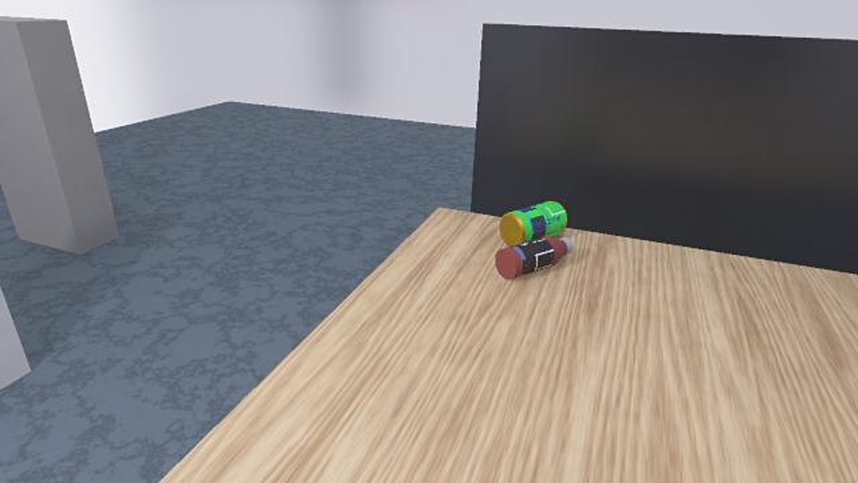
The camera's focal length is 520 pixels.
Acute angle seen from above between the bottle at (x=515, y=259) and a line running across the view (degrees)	33
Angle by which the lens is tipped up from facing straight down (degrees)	65
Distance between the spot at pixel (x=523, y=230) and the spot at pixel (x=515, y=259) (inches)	4.6
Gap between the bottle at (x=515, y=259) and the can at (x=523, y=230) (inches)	1.1
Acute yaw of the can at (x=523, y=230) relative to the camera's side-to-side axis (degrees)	37
